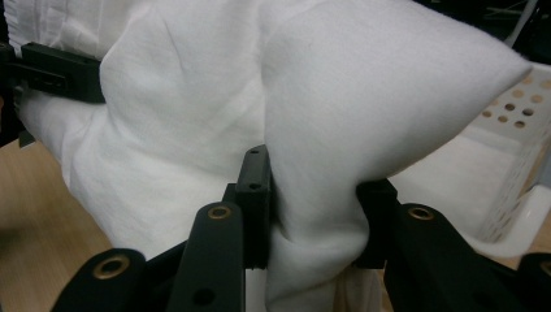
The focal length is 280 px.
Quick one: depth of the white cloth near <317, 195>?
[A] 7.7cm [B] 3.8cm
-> [A]
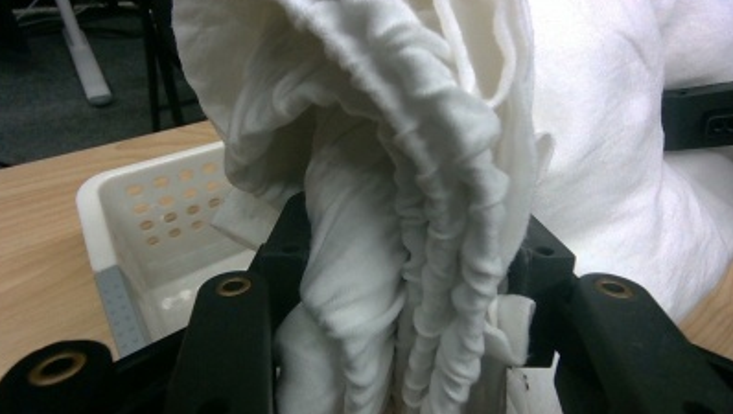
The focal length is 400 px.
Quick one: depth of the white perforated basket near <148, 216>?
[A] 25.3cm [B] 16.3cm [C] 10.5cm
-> [A]
